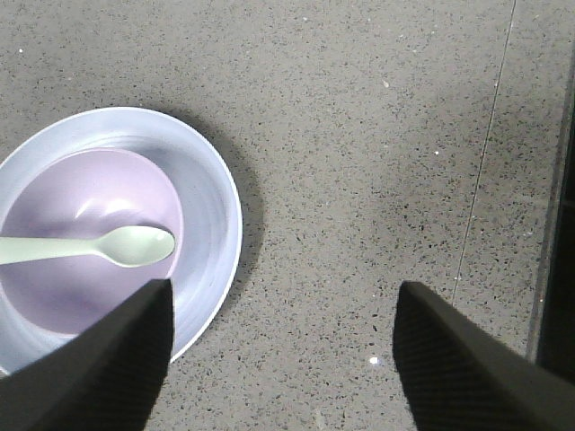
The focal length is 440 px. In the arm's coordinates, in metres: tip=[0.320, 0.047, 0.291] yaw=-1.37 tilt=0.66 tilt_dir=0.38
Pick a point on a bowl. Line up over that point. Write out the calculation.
Bowl: at (204, 268)
Where the gripper would land: (318, 323)
Offset right in the picture ≈ -0.089 m
Offset up in the picture ≈ 0.040 m
Picture right, in the arm's axes = (cos(yaw), sin(yaw)) = (cos(-1.37), sin(-1.37)) = (0.199, -0.980)
Picture up, in the arm's axes = (-sin(yaw), cos(yaw)) = (0.980, 0.199)
Move = offset right × picture right + offset up × picture up = -0.089 × (0.199, -0.980) + 0.040 × (0.980, 0.199) = (0.021, 0.095) m
Target = tip + move = (0.320, 0.047) + (0.021, 0.095) = (0.341, 0.142) m
Length of the move = √(0.021² + 0.095²) = 0.097 m
Lined up before the move (within 0.02 m)? 0.097 ≥ 0.02, so no
